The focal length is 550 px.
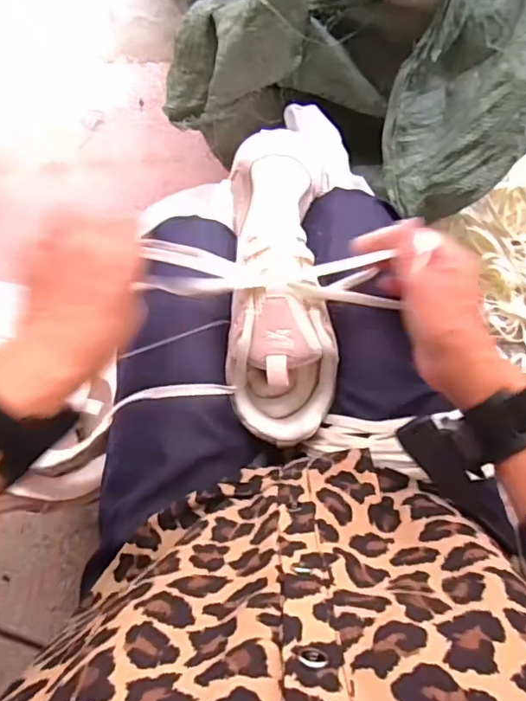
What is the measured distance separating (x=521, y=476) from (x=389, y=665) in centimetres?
16.1

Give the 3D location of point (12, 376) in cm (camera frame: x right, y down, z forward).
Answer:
(-13.5, 1.4, 29.6)

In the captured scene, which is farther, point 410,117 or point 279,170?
point 410,117

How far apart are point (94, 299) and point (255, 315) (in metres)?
0.14

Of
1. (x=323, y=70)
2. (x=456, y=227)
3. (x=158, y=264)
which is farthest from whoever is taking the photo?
(x=456, y=227)

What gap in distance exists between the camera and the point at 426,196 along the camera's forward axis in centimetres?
69.3

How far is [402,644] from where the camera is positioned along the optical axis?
0.21 m

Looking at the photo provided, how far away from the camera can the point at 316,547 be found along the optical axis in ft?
1.01

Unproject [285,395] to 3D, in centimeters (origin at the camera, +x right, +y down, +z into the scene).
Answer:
(2.0, 3.9, 47.8)

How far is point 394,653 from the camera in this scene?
0.664ft

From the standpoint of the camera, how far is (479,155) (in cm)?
65.6

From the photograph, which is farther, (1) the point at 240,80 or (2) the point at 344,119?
(2) the point at 344,119

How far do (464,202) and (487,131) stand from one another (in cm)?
8.5

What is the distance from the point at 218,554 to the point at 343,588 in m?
0.09

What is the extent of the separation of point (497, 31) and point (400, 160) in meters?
0.17

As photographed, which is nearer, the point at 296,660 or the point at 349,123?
the point at 296,660

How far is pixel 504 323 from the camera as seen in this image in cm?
85.3

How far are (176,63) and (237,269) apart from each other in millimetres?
413

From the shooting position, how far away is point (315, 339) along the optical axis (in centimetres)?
42.3

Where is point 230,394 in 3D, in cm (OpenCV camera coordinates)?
(-2.7, 3.6, 45.2)

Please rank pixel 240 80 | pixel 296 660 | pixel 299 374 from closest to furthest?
pixel 296 660 → pixel 299 374 → pixel 240 80

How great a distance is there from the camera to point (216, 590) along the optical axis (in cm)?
29.3

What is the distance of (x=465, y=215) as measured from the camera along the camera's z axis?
2.578ft
